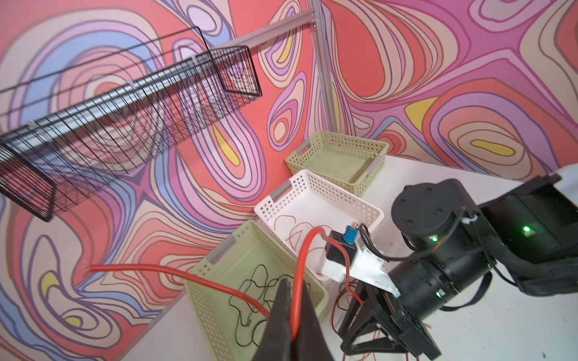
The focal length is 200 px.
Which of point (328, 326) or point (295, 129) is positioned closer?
point (328, 326)

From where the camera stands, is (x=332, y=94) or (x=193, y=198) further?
(x=332, y=94)

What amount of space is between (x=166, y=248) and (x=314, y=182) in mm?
453

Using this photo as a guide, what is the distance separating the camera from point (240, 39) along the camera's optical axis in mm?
502

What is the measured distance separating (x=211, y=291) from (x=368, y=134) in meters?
0.74

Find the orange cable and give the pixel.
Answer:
(299, 259)

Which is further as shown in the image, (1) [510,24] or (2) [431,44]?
(2) [431,44]

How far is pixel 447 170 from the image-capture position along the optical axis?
60.5cm

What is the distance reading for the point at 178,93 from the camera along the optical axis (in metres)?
0.48

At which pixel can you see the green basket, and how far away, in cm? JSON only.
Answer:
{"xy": [203, 312], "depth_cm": 44.3}

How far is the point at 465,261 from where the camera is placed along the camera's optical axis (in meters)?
0.22

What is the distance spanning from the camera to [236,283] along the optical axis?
0.53 m

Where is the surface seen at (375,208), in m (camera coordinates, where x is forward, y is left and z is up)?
(0.476, -0.199, -0.069)

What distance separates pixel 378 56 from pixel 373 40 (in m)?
0.04

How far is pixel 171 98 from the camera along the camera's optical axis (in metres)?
0.47

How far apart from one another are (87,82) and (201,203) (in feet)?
1.09

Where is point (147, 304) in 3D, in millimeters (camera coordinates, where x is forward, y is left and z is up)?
(531, 377, -313)

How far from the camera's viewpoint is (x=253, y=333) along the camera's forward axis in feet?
1.40

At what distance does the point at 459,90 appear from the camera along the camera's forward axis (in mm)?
539
